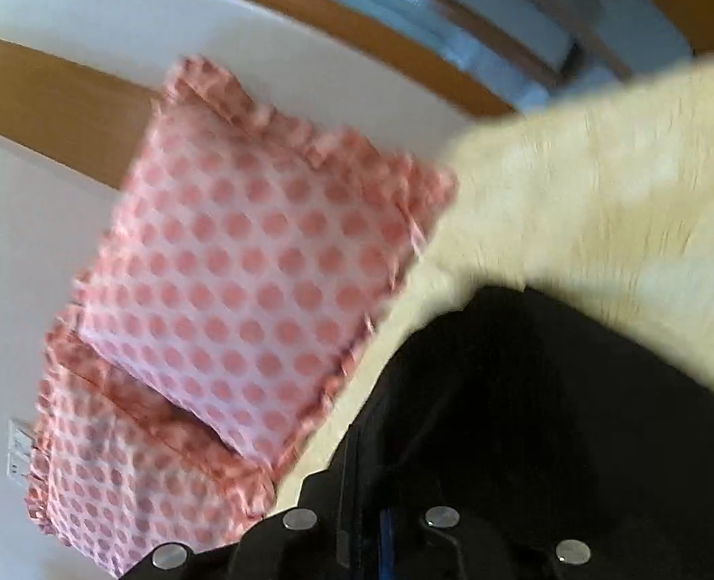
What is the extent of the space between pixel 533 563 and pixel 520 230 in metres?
0.23

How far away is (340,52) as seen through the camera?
1.951 feet

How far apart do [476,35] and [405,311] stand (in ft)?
7.40

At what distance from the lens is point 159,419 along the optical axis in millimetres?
596

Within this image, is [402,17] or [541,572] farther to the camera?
[402,17]

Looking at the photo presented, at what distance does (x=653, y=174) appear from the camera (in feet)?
0.53

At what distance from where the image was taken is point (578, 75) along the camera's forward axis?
6.403 ft

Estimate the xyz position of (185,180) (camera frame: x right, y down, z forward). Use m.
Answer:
(-0.201, -0.132, 0.455)

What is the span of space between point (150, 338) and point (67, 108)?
1.423 ft

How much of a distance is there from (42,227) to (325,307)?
1.760 ft

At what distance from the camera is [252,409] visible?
18.91 inches

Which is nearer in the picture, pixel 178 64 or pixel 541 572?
pixel 541 572

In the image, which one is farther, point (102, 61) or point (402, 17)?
point (402, 17)

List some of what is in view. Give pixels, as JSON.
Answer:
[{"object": "black pants", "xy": [561, 429]}, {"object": "wooden headboard rail", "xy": [30, 89]}]

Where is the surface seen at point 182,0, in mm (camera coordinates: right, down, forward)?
(-294, -495, 538)

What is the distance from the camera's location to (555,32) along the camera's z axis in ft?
6.58

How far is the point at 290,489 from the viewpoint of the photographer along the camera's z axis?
17.42 inches

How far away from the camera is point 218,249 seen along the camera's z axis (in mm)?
450
